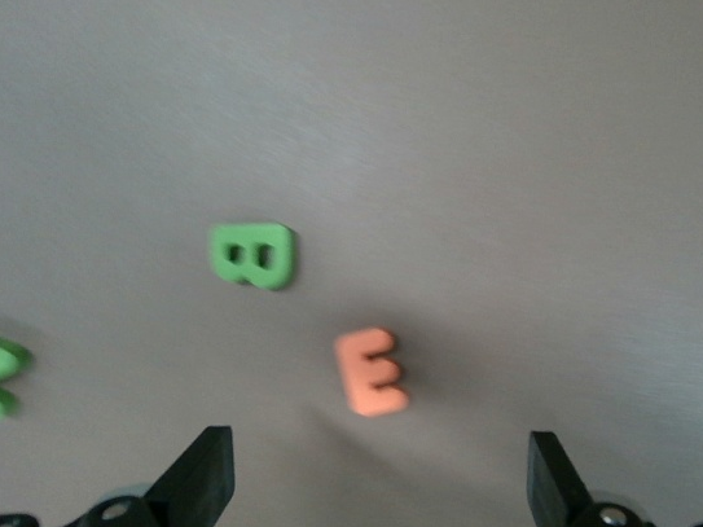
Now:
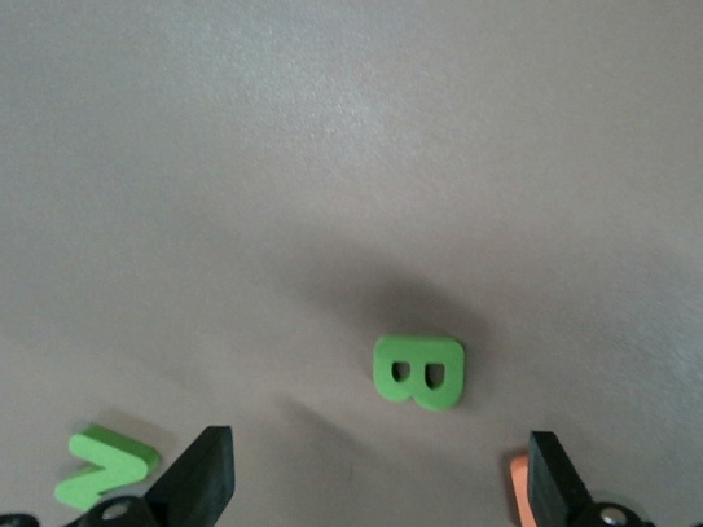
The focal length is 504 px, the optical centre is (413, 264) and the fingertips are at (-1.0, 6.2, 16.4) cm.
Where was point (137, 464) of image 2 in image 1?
[6, 358]
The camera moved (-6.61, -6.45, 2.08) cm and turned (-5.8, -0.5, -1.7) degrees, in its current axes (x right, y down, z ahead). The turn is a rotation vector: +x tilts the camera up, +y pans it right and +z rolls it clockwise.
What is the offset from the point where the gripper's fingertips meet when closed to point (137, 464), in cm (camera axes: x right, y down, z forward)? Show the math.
Match in image 1: (6, 358)
Lens distortion: small
Without the rotation = (6, 358) rotated by (5.8, 0.5, 1.7) degrees = (16, 294)
Shift in y = 294 − 464 = -170 px
Pixels from centre = 294 − 264 = 30 px
Depth = (focal length × move down − pixels from centre × move ahead) ÷ shift = (504 × (-6.45) − 30 × 2.08) ÷ (-170) = (-3250.8 − 62.4) ÷ (-170) = -3313.2 ÷ (-170) = 19.5 cm
Right of the camera = (x − centre x) × depth ÷ focal length = (137 − 413) × 19.5 ÷ 504 = -10.7 cm
Down from the camera = (y − centre y) × depth ÷ focal length = (464 − 264) × 19.5 ÷ 504 = 7.7 cm
From the fingertips = (right, down, depth) − fingertips = (-10.7, 7.7, 19.5) − (-1.0, 6.2, 16.4) = (-9.7, 1.5, 3.1) cm
If I closed now, would that point be between the fingertips? no
